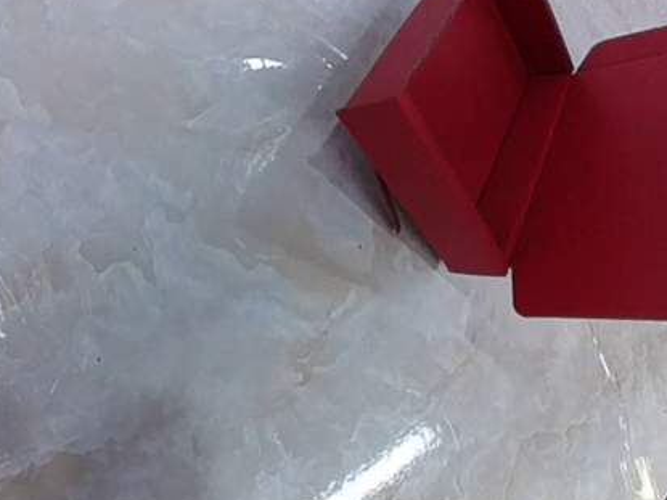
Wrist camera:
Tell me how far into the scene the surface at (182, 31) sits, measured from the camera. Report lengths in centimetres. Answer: ~18.4 cm
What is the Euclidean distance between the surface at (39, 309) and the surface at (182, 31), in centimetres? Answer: ~10.5 cm
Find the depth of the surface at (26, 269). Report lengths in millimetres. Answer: ~144 mm
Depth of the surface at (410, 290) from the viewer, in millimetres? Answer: ~206 mm
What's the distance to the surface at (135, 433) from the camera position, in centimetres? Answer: ~14.8 cm
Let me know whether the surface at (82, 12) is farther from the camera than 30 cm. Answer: no
